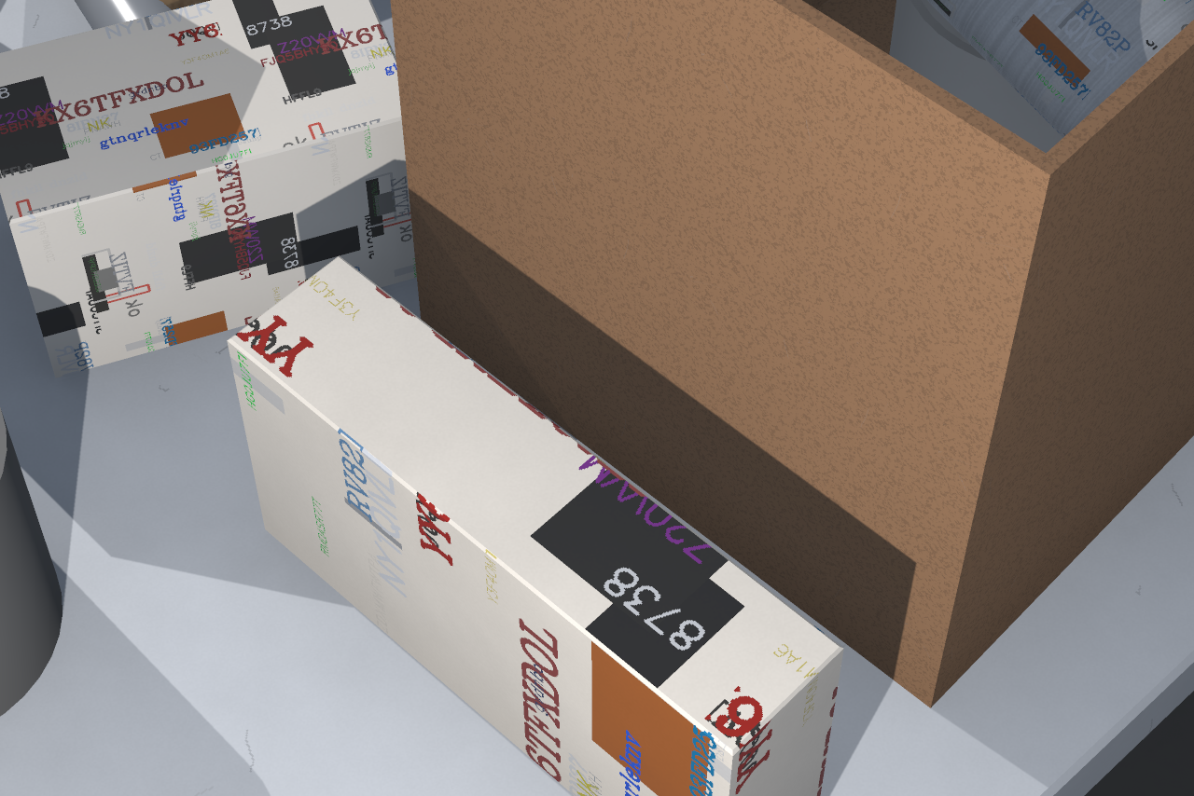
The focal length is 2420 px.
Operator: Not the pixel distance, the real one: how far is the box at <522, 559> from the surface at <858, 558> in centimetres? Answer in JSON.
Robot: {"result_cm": 10.4}
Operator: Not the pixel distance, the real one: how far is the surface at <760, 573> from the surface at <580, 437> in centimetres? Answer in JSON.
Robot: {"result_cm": 7.0}
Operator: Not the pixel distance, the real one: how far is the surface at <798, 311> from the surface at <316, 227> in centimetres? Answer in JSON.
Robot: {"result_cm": 19.0}
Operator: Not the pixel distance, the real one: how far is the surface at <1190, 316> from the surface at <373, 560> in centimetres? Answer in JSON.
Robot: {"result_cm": 22.7}
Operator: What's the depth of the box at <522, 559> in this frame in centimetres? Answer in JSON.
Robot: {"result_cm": 58.9}
